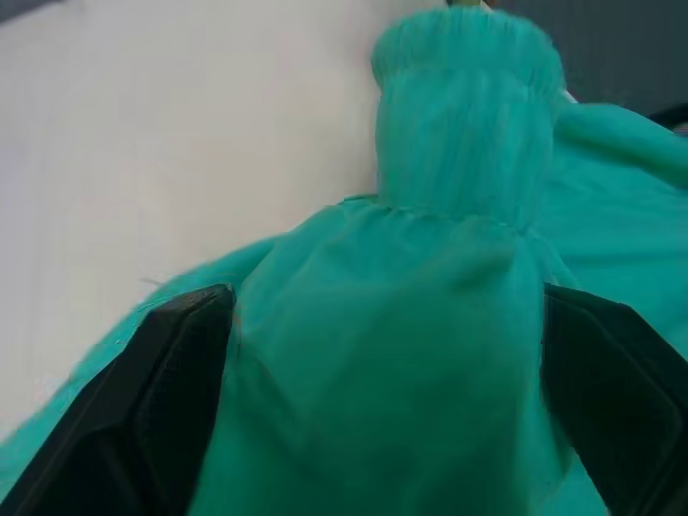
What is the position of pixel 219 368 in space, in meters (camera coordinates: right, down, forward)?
(-0.027, 0.023, 0.091)

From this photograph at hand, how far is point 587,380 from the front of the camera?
78 mm

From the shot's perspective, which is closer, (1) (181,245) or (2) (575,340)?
(2) (575,340)

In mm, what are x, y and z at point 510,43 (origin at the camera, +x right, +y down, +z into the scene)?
(39, -52, 100)

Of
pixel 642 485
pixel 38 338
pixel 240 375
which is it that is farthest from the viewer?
pixel 38 338

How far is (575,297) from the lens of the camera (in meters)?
0.085

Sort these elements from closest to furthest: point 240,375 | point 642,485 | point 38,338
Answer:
point 642,485, point 240,375, point 38,338

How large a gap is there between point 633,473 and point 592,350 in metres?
0.020

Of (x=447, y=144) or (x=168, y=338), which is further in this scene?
(x=447, y=144)

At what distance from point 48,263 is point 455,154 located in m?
0.298

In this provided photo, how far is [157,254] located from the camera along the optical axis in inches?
10.27

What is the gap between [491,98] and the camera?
0.099 metres

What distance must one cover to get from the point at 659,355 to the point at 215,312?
81 millimetres

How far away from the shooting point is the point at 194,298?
0.290 feet

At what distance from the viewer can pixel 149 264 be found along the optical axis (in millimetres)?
259

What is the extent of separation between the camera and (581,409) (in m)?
0.079

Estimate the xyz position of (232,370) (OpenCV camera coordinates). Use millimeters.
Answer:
(-23, 23, 89)

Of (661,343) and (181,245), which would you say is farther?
(181,245)

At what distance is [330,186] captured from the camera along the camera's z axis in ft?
0.826

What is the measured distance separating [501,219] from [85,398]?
8.9 cm

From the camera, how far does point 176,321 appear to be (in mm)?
76

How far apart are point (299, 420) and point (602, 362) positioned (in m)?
0.057

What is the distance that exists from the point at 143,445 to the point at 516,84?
10.7 cm
